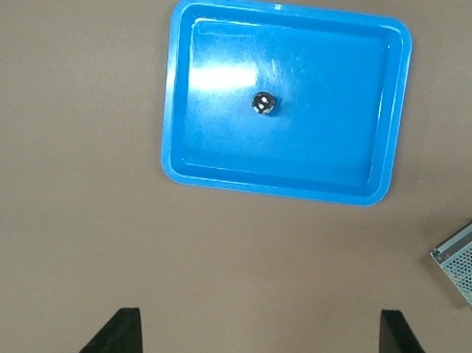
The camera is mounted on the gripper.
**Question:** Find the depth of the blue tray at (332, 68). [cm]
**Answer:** 58.5

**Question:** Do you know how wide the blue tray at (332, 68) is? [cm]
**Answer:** 33.2

